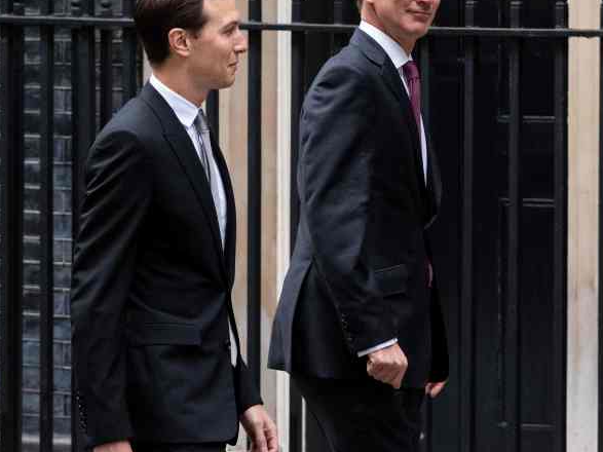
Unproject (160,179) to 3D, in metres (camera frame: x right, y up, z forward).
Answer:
(-0.28, 0.09, 7.51)

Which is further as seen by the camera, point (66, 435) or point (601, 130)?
point (66, 435)

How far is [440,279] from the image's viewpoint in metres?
13.8

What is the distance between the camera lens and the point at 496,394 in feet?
44.0

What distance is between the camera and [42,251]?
1106 cm

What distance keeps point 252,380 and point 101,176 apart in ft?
2.68

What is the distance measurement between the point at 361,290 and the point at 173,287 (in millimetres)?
801

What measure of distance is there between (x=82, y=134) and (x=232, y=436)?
11.5ft

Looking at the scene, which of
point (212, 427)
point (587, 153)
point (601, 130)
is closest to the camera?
point (212, 427)

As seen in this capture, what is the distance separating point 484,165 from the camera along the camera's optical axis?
13.7 metres

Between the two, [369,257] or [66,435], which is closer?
[369,257]

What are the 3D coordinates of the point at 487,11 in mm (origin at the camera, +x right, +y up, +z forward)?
(667, 768, 13568)

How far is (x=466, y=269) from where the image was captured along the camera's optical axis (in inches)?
413

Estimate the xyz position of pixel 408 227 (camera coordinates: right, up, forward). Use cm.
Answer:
(24, 0, 851)

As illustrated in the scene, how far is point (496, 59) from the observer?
44.5 ft

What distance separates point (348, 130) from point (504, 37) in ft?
7.36

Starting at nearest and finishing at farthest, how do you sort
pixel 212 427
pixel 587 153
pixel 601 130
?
pixel 212 427
pixel 601 130
pixel 587 153

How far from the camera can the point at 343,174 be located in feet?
27.3

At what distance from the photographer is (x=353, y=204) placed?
831 cm

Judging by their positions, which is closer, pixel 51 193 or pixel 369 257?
pixel 369 257

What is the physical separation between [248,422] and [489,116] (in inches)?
227

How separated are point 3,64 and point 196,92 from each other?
3.45 m

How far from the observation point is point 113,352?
738 centimetres
